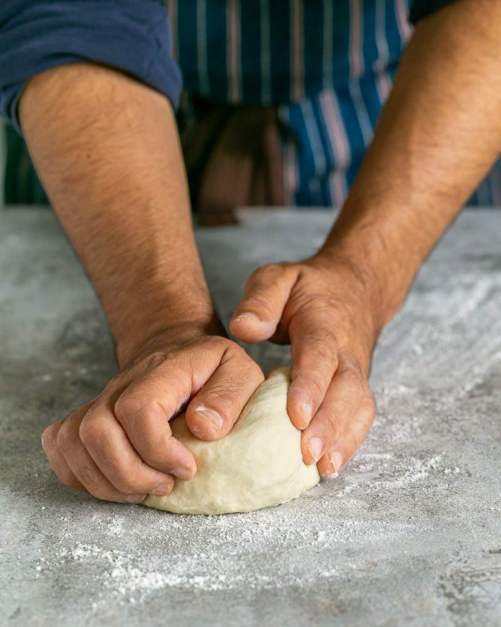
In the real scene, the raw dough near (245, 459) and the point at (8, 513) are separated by 16 cm, point to point.
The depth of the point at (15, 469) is 81 cm.
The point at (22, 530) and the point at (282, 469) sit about 17 cm from each other.
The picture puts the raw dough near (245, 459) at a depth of 75 cm.
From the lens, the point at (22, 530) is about 74 cm away.
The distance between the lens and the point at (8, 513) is 76 cm.
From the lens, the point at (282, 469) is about 75 cm away.
